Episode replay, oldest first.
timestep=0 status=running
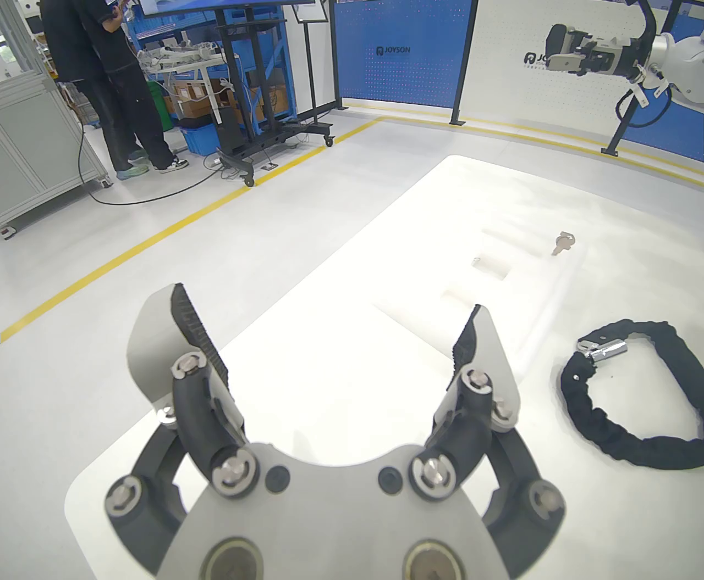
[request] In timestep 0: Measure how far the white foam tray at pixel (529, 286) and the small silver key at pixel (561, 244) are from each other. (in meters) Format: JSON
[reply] {"value_m": 0.102}
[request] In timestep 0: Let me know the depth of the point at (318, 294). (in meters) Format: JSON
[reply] {"value_m": 0.395}
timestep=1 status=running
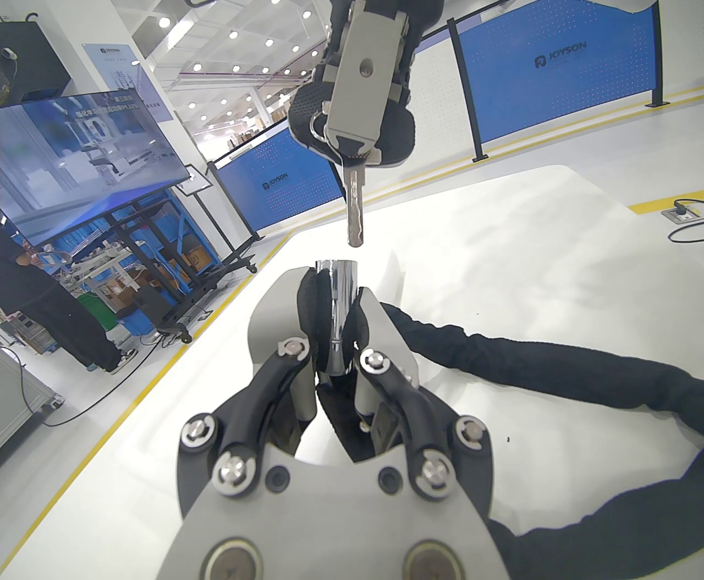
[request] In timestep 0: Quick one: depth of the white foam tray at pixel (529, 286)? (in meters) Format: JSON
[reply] {"value_m": 0.355}
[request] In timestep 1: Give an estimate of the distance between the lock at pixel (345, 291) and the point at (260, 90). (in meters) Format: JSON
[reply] {"value_m": 6.096}
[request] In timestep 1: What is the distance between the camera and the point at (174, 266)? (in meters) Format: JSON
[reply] {"value_m": 2.678}
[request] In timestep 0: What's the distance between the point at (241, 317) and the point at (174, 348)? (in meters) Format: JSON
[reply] {"value_m": 1.117}
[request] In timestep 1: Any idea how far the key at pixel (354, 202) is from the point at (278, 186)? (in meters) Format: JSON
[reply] {"value_m": 3.482}
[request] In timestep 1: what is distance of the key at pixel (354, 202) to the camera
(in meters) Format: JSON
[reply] {"value_m": 0.114}
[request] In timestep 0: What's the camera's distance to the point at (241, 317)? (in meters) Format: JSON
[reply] {"value_m": 1.144}
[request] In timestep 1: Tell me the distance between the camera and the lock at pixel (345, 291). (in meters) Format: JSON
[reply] {"value_m": 0.112}
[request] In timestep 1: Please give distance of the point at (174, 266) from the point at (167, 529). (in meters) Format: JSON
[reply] {"value_m": 2.972}
